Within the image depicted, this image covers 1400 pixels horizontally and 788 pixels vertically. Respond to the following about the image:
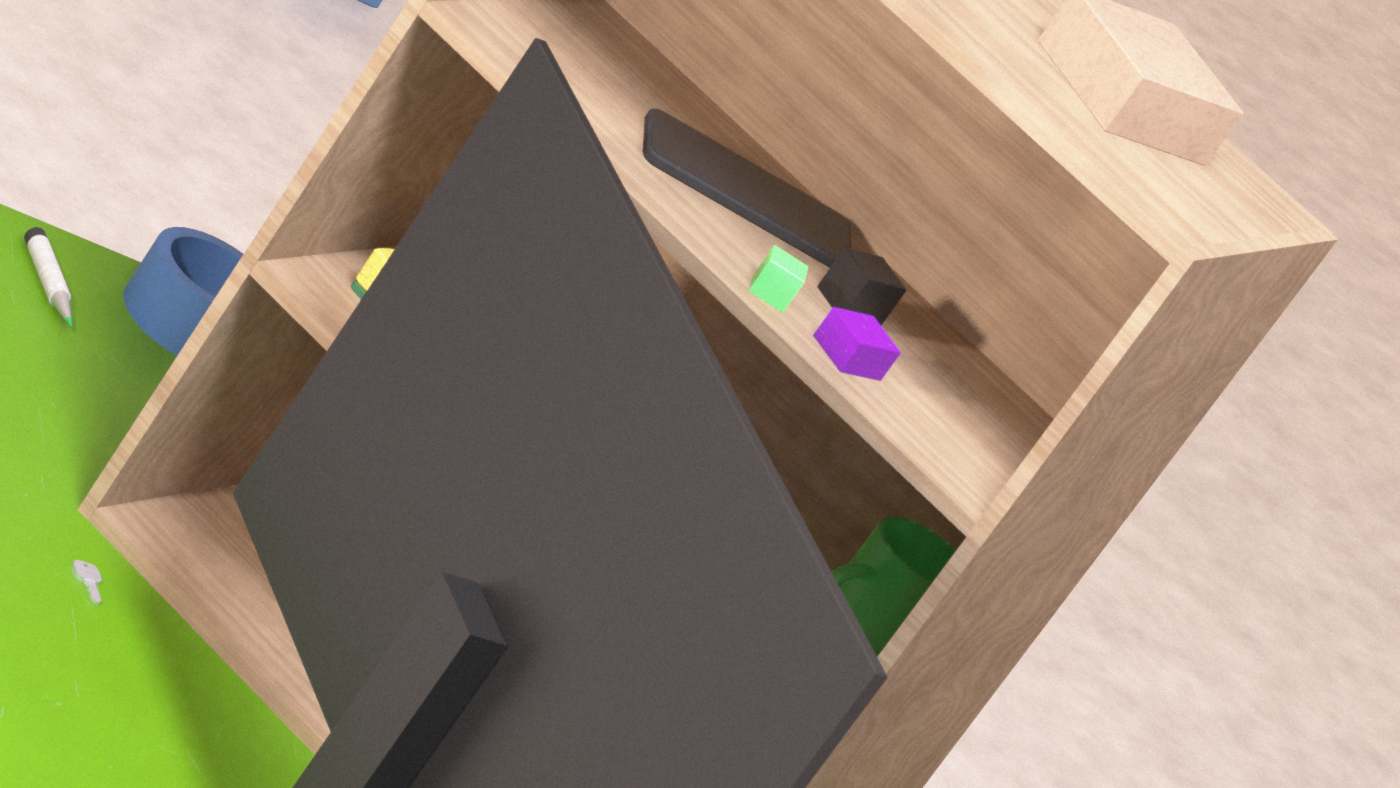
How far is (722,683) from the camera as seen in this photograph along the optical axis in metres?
2.665

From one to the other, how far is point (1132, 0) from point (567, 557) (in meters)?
4.863

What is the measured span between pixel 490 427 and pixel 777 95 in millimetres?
412

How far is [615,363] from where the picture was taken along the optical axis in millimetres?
2825

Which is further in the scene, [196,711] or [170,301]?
[170,301]

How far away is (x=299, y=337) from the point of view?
3.316 metres

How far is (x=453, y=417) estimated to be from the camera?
2943 millimetres

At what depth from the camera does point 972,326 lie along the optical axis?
10.395ft

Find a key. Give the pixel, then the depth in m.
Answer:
(88, 578), 3.213 m

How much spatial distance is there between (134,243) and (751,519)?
2504 millimetres

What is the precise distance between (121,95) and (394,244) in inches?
82.38

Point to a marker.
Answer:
[49,271]

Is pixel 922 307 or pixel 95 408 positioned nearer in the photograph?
pixel 922 307

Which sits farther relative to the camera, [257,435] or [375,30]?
[375,30]

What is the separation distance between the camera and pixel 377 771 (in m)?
2.860

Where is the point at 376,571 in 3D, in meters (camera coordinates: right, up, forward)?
(-0.186, -0.102, 2.965)

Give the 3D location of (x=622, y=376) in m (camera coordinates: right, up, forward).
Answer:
(-0.042, 0.010, 2.816)

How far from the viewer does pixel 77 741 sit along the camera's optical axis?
3.060 meters

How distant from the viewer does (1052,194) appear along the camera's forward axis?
3.133 m
